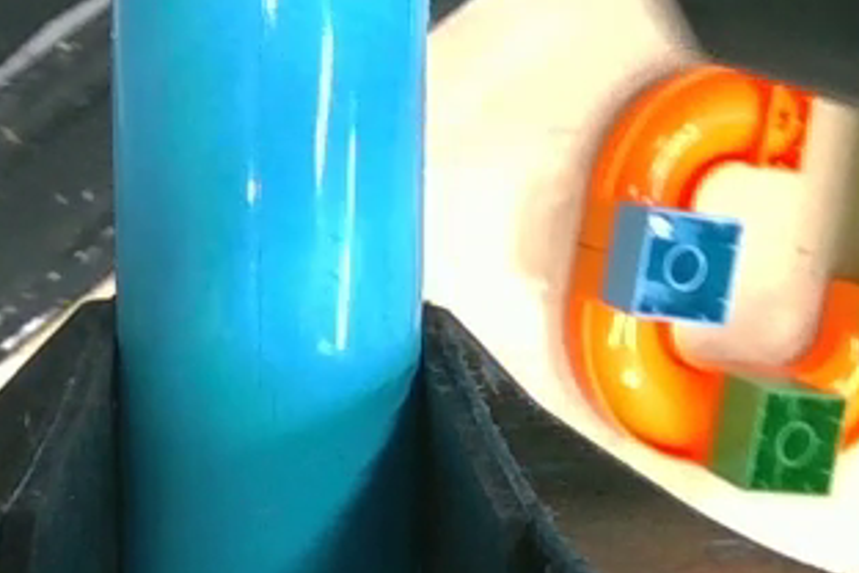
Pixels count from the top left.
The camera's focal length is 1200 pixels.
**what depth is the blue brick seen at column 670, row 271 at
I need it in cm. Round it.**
It's roughly 35 cm from the lens.

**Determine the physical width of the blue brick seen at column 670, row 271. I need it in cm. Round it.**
Approximately 4 cm.

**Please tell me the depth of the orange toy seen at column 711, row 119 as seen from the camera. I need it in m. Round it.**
Around 0.37 m.

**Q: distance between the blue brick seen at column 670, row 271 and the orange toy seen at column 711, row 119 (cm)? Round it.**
Looks like 5 cm.

